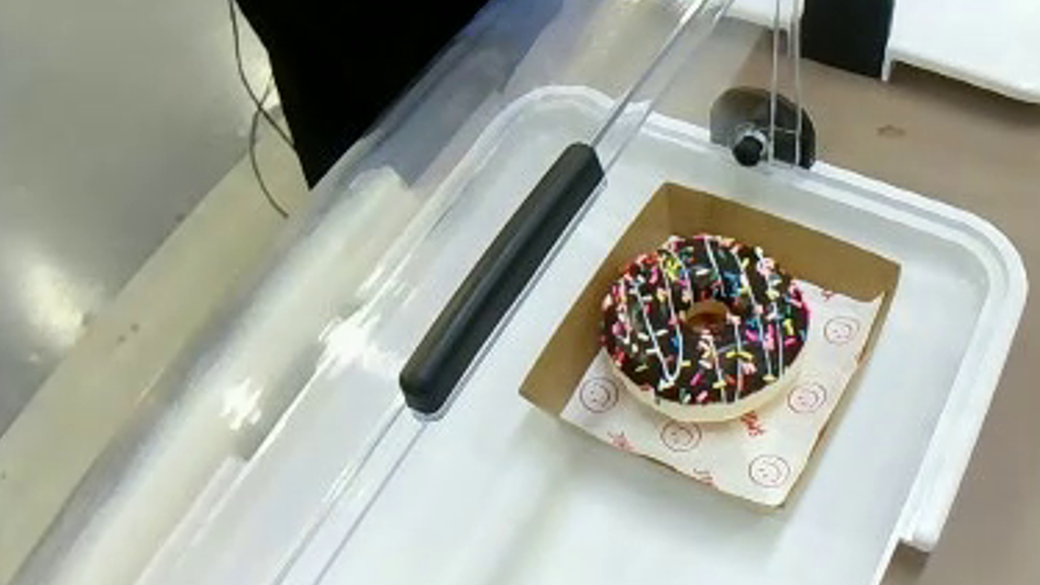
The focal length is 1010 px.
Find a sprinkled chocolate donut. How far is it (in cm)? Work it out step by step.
Location: (703, 317)
Opposite edges: (634, 264), (775, 393)
Span in pixels = √((775 - 634)² + (393 - 264)²) = 191 px
Actual span ≈ 8.9 cm
Distance from the camera = focal length · actual span / span in pixels = 1010 · 8.9 / 191 = 47.1 cm
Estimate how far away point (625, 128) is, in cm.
32.3
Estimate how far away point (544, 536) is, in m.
0.434
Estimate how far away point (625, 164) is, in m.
0.541
